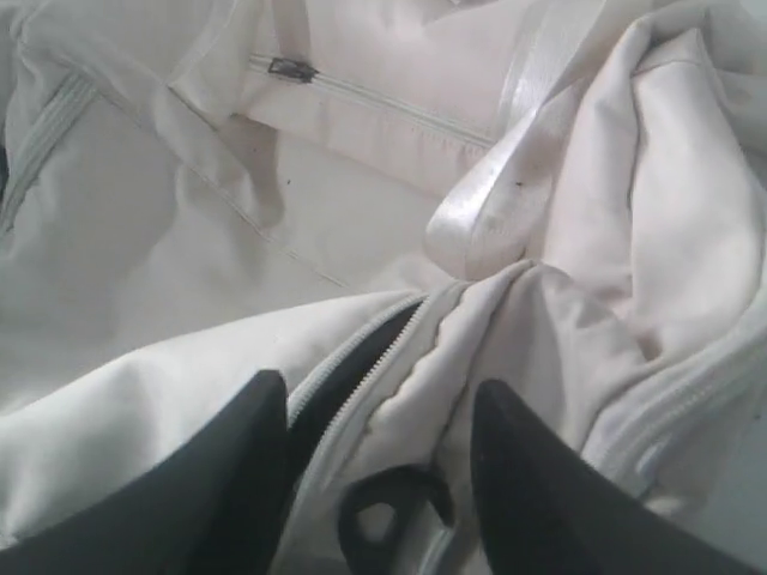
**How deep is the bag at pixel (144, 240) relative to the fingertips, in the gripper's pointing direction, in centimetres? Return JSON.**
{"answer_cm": 26}

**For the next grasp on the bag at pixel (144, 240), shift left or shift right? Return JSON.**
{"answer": "left"}

